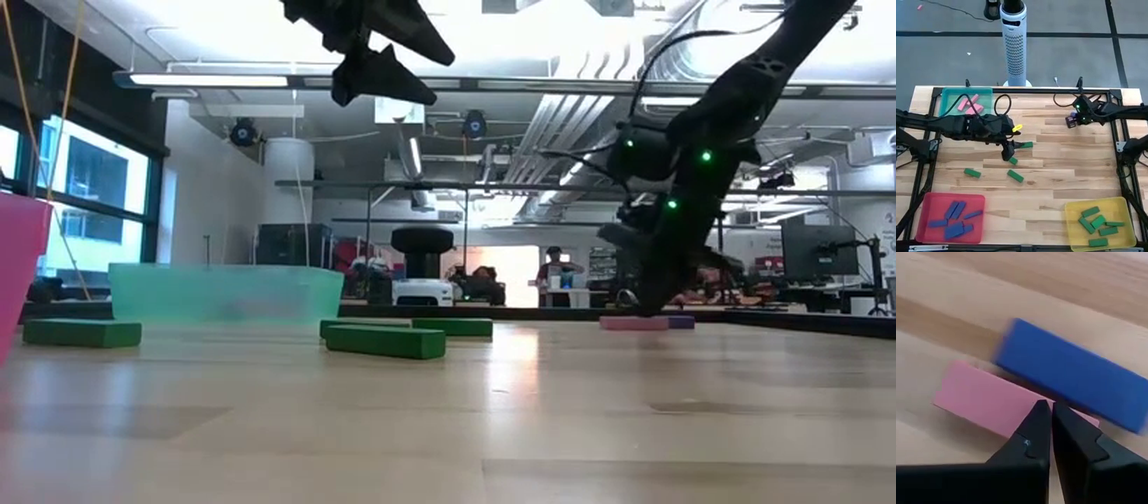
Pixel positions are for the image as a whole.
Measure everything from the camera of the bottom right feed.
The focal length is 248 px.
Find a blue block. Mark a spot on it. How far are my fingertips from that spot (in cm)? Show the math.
Where the fingertips would meet: pixel (1056, 412), depth ≈ 10.9 cm
Blue block: pixel (1077, 375), depth ≈ 10.5 cm
Forward = object depth - fingertip depth = 10.5 - 10.9 = -0.4 cm
Right of the fingertips ≈ 0.8 cm
Down from the fingertips ≈ -1.6 cm
Total distance = √(forward² + right² + down²) = √((-0.4)² + 0.8² + (-1.6)²) = 1.8 cm
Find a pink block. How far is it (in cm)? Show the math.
Location: (983, 401)
Edge pixels: (981, 426), (1002, 378)
Apparent size = √((1002 - 981)² + (426 - 378)²) = 52 px
Actual size ≈ 2.2 cm
Distance from the camera = focal length · actual size / apparent size = 248 · 2.2 / 52 = 10.5 cm
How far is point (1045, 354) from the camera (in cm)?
10.5
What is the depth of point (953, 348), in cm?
12.0
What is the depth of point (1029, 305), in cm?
12.1
